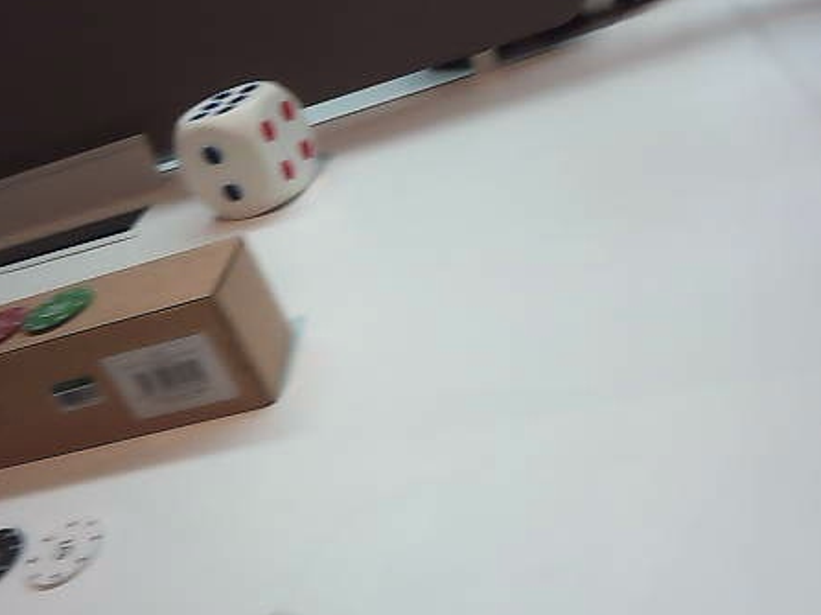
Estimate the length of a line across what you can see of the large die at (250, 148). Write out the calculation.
Actual size ≈ 10.7 cm
Edge pixels: (182, 174), (308, 127)
Size in the image = √((308 - 182)² + (174 - 127)²) = 134 px
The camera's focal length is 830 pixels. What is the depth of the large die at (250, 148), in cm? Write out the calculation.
Distance = focal length · actual size / size in the image = 830 · 10.7 / 134 = 66.3 cm
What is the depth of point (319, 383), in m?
0.42
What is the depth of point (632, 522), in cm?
27.7
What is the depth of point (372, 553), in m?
0.31
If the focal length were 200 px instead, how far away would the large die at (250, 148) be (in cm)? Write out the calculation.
Distance = focal length · actual size / size in the image = 200 · 10.7 / 134 = 16.0 cm
